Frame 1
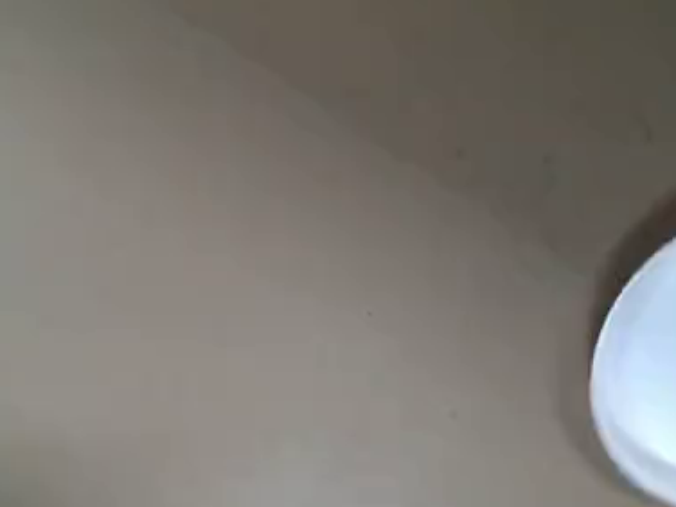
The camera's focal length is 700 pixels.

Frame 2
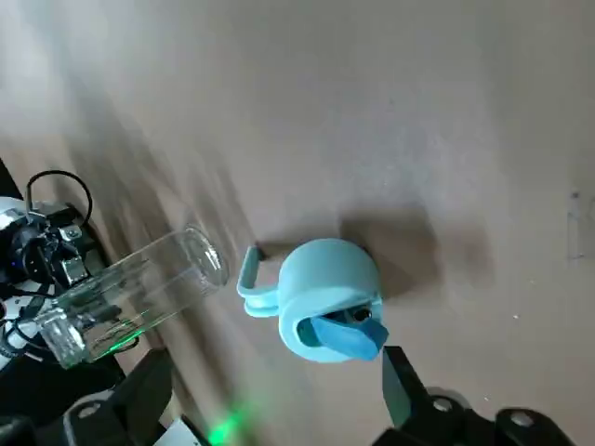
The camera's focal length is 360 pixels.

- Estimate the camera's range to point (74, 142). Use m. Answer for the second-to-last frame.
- 0.392m
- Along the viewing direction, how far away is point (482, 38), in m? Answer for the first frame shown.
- 0.375m
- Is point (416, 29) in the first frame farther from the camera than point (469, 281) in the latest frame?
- yes
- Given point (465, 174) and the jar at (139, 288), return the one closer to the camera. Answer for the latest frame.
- point (465, 174)
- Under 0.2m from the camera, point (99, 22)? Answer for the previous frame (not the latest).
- no
